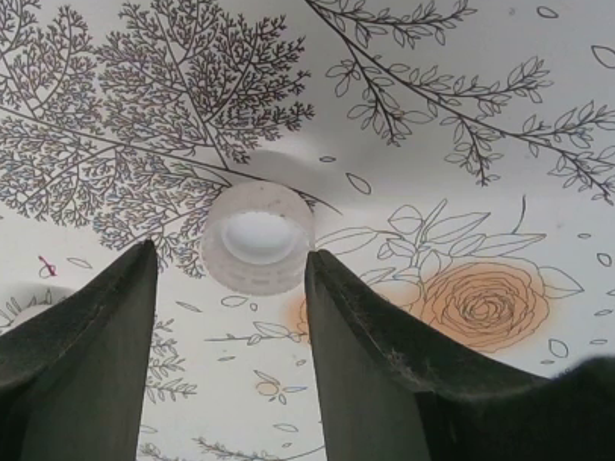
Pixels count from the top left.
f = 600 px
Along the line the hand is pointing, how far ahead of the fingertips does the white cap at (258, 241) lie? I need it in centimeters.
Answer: About 1 cm
